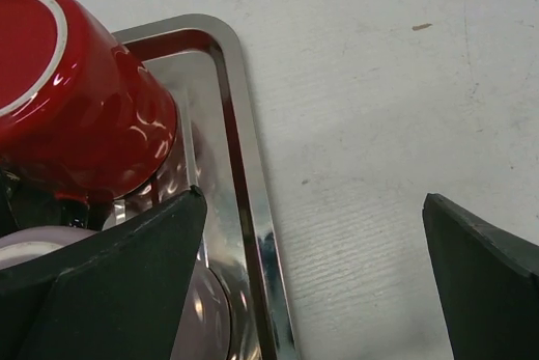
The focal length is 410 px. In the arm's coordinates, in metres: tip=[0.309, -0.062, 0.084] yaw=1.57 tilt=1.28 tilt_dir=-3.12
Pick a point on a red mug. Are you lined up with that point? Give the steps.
Red mug: at (68, 97)
Where the gripper would land if lowered straight down: (327, 238)
Offset right in the image ≈ -0.102 m
Offset up in the image ≈ 0.044 m
Image right, in the arm's axes = (cos(yaw), sin(yaw)) = (cos(1.57), sin(1.57)) = (0.001, 1.000)
Image up, in the arm's axes = (-sin(yaw), cos(yaw)) = (-1.000, 0.001)
Move = offset right × image right + offset up × image up = -0.102 × (0.001, 1.000) + 0.044 × (-1.000, 0.001) = (-0.044, -0.102) m
New position = tip + move = (0.309, -0.062) + (-0.044, -0.102) = (0.265, -0.164) m
Distance to move = √((-0.044)² + (-0.102)²) = 0.111 m
Lined up (within 0.02 m)? 0.111 ≥ 0.02, so no
